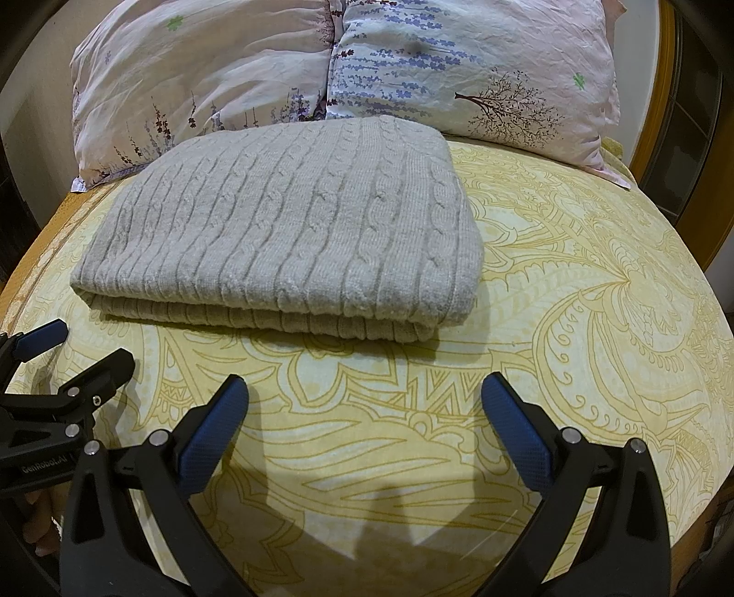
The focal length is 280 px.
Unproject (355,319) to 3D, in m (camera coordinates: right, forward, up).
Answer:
(-0.004, 0.120, -0.009)

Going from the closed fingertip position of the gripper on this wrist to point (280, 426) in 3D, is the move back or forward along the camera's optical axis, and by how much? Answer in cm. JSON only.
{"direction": "back", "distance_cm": 2.5}

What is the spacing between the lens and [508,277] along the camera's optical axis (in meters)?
0.153

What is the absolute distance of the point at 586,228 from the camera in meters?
0.194

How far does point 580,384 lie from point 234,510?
0.559ft

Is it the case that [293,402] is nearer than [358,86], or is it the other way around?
[293,402]

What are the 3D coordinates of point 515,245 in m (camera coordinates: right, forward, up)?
(0.104, 0.173, 0.037)

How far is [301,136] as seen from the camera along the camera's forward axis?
0.572 feet

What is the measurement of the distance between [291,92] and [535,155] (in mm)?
322

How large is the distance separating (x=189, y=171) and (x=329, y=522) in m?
0.207

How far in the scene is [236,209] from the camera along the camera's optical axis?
0.133 meters

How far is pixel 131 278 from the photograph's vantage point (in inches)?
4.46

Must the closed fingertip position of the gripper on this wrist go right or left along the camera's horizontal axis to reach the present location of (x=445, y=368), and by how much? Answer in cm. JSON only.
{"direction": "right", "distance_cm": 3.5}

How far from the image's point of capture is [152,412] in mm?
102

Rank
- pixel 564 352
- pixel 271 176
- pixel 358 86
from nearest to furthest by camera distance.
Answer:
1. pixel 564 352
2. pixel 271 176
3. pixel 358 86

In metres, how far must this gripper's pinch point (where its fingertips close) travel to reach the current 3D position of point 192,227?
0.122

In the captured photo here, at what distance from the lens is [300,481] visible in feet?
0.298

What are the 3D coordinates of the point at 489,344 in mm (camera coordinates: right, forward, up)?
(61, 126, -22)

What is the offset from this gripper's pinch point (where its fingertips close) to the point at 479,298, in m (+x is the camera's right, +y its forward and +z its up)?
(0.061, 0.014, 0.037)

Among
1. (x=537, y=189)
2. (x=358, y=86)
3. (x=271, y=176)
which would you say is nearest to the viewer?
(x=271, y=176)

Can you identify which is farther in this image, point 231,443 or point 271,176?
point 271,176

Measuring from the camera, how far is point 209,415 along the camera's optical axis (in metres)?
0.077

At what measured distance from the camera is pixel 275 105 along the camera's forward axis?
0.900 feet

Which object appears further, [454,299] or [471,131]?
[471,131]

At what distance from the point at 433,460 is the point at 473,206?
0.180 m

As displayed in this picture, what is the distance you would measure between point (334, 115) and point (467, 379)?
317mm

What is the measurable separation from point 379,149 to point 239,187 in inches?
3.55
